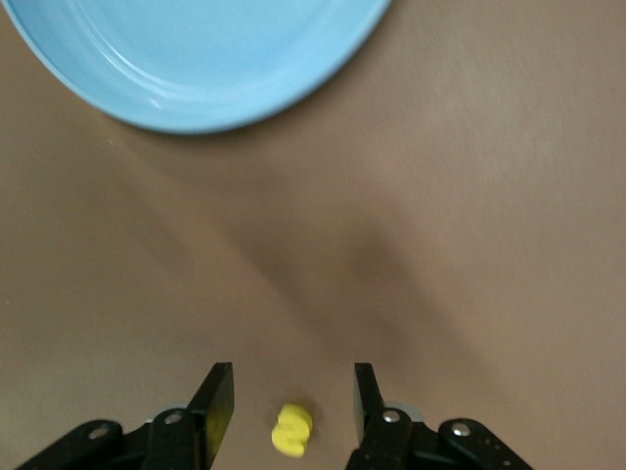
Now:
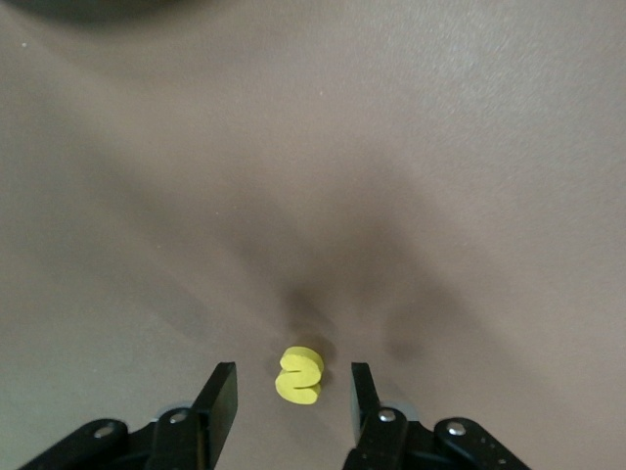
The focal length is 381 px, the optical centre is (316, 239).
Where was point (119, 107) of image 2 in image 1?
[177, 199]
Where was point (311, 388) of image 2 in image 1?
[300, 443]
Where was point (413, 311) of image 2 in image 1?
[389, 392]
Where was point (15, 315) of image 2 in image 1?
[59, 344]
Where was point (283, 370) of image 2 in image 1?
[278, 424]
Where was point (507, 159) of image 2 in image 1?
[473, 289]
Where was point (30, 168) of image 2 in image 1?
[96, 232]
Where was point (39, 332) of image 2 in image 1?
[77, 361]
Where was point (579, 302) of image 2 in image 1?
[518, 404]
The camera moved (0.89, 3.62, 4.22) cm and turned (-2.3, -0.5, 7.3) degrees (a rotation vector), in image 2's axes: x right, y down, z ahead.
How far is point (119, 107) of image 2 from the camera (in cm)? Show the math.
Same point in image 1: (177, 199)
Lens distortion: small
With the camera's turn undone = (177, 199) rotated by (2.3, 0.5, -7.3) degrees = (175, 201)
Shift in y = 201 - 107 = 94 px
Pixels from centre = 201 - 239 = -38 px
Depth = (focal length · move down - pixels from centre · move ahead) / shift = (381 · 3.62 - (-38) · 4.22) / 94 = (1379.22 - (-160.36)) / 94 = 1539.58 / 94 = 16.4 cm
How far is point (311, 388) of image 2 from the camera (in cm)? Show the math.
Same point in image 1: (300, 443)
Lens distortion: small
With the camera's turn undone = (300, 443) rotated by (2.3, 0.5, -7.3) degrees = (328, 424)
Shift in y = 424 - 388 = 36 px
Pixels from centre = 424 - 239 = 185 px
Depth = (focal length · move down - pixels from centre · move ahead) / shift = (381 · 3.62 - 185 · 4.22) / 36 = (1379.22 - 780.7) / 36 = 598.52 / 36 = 16.6 cm
